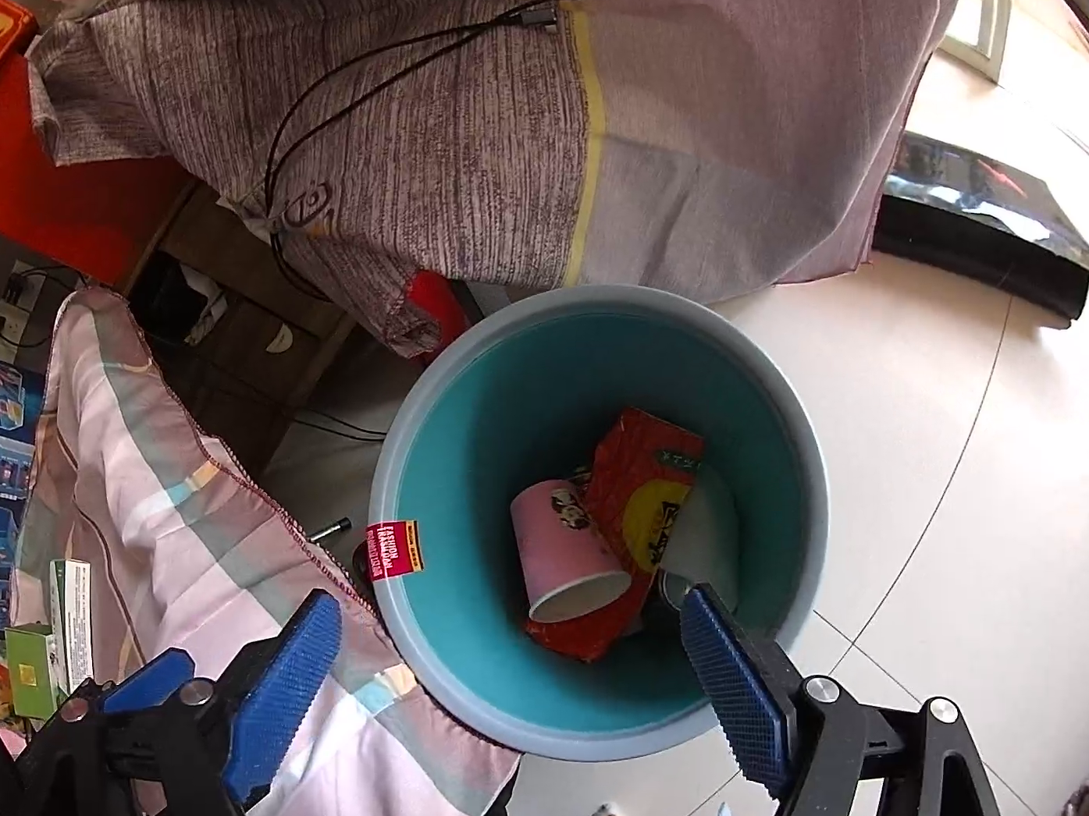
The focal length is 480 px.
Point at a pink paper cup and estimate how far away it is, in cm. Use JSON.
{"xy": [568, 549], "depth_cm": 31.4}
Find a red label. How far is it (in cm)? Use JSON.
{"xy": [393, 549], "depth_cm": 25.9}
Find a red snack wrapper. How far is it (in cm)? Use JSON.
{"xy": [642, 494], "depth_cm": 35.6}
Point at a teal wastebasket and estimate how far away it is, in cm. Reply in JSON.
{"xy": [816, 462], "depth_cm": 17.1}
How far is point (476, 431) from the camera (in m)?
0.31
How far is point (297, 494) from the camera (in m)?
0.86
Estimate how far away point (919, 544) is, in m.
0.45
